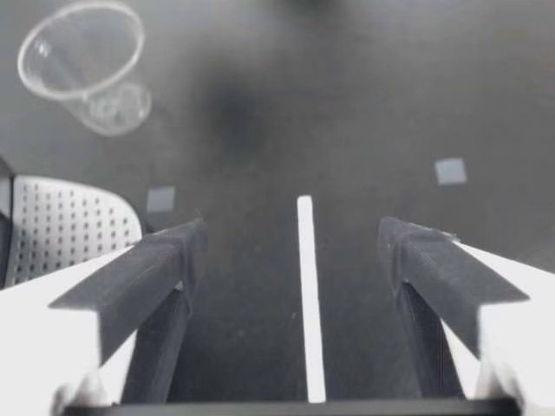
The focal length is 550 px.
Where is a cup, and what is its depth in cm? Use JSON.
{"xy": [78, 58], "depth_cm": 43.1}
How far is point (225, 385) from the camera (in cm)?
33.4
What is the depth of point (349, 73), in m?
0.436
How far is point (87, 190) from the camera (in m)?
0.376
